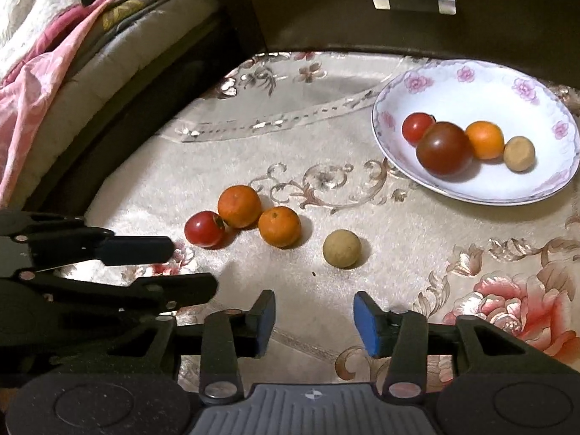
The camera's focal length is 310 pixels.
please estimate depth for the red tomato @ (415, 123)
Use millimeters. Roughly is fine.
It's 231 mm away.

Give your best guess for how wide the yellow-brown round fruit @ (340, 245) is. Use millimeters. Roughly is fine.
25 mm wide.

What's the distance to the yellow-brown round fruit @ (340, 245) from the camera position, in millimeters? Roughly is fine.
The depth is 204 mm.

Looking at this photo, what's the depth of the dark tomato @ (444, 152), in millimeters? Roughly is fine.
Maybe 200 mm.

